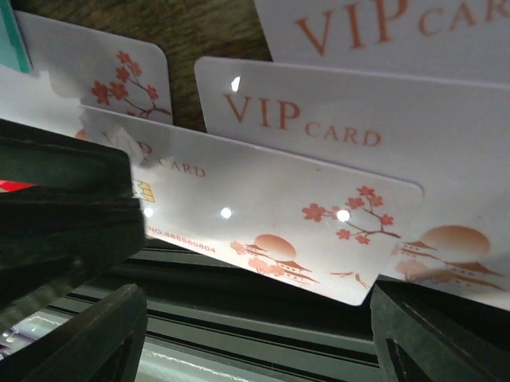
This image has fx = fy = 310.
Question: I'm trying to aim at the white card at 443,39 — tell me the sideways and up/down shift. I need it in centimeters.
Answer: right: 2.5 cm, up: 7.2 cm

Question: Give me the depth of the white card at 443,39. I need it in centimeters.
Answer: ~4.3 cm

